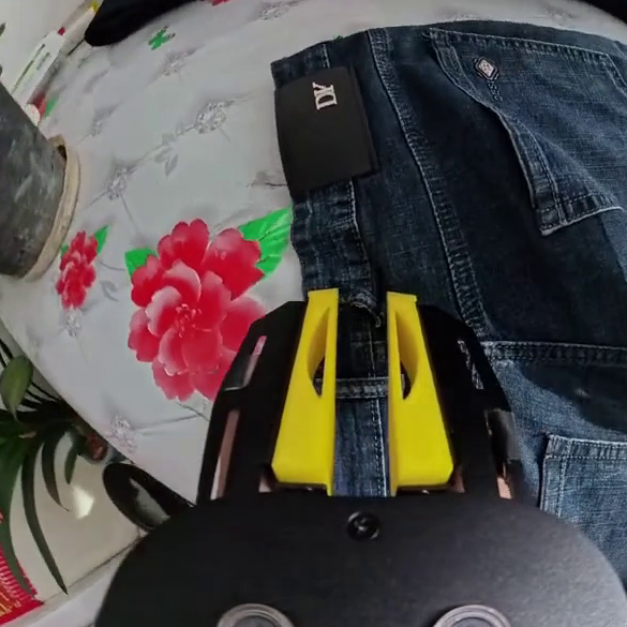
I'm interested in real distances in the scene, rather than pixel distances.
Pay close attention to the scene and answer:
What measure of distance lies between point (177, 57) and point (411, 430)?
1.338 ft

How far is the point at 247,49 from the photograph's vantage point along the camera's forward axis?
22.2 cm

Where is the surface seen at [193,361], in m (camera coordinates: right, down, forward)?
(-0.089, 0.035, 0.215)

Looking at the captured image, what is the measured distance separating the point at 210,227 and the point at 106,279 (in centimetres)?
12.6

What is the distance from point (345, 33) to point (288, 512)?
32.0 centimetres

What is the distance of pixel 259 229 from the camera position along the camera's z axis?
0.682 feet

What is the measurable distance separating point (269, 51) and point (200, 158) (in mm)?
120

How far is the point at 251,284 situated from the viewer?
0.682 feet

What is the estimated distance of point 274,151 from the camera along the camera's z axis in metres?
0.21

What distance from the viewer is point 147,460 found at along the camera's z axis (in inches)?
9.07

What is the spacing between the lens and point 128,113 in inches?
10.45

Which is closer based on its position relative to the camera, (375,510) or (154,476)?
(375,510)

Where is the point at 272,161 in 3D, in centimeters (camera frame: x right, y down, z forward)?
(-3.3, -11.1, 20.7)

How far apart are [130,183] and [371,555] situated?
1.074ft

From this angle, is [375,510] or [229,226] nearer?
[375,510]

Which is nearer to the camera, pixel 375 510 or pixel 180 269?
pixel 375 510

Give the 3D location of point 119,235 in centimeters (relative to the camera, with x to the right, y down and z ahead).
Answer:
(-18.6, -6.9, 25.1)

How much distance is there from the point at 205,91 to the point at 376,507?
326 mm

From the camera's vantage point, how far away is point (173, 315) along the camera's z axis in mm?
224

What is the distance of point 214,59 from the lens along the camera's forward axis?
232mm

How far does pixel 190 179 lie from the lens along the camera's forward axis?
228mm
